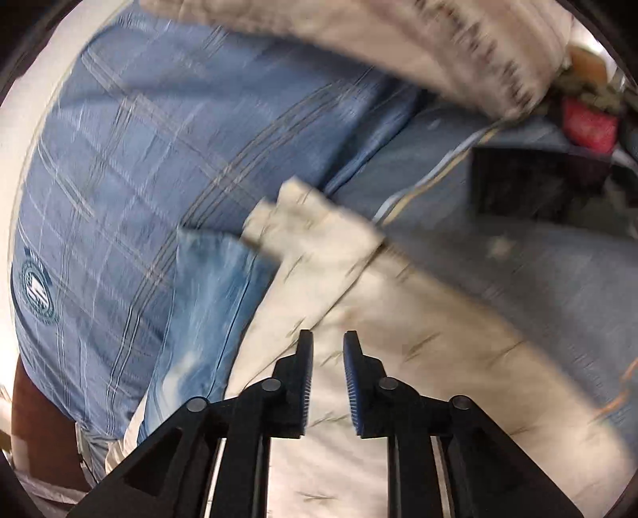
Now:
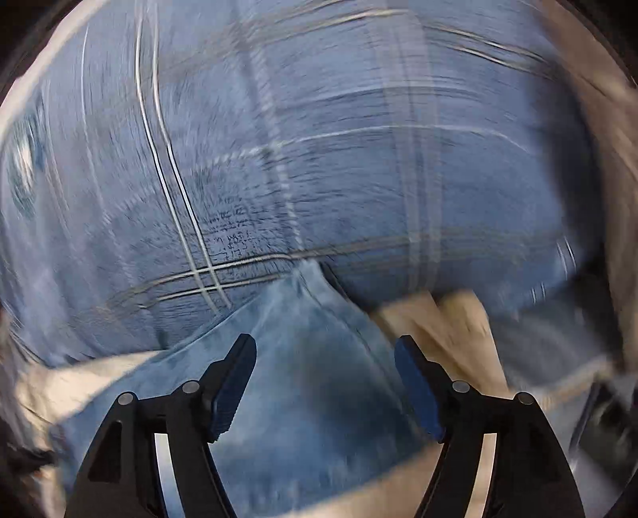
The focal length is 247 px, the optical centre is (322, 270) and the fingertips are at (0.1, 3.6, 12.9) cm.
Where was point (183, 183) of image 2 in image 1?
[119, 237]
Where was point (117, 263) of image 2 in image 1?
[115, 302]
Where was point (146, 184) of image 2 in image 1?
[107, 245]
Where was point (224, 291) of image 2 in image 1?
[164, 277]
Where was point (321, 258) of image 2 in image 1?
[185, 224]
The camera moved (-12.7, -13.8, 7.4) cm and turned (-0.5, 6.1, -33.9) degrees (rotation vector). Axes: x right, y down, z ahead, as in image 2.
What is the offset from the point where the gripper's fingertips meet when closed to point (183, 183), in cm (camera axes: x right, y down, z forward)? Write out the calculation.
Same point in image 1: (119, 237)
Lens distortion: too large to triangulate
Estimated depth ≈ 13.4 cm
Right of the camera ≈ -9.0 cm
Down from the camera ≈ -5.6 cm
Offset = (right, down, depth) - fingertips = (-9.0, -5.6, 13.4) - (0.1, 3.6, 12.9) = (-9.1, -9.2, 0.5) cm
If I closed now, would that point be between the fingertips? no
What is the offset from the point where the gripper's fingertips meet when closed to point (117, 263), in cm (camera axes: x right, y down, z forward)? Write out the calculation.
Same point in image 1: (115, 302)
Lens distortion: too large to triangulate
Estimated depth ≈ 16.2 cm
Right of the camera ≈ -18.1 cm
Down from the camera ≈ -0.6 cm
Offset = (right, down, depth) - fingertips = (-18.1, -0.6, 16.2) - (0.1, 3.6, 12.9) = (-18.2, -4.2, 3.3) cm
If I closed now, would that point be between the fingertips? no
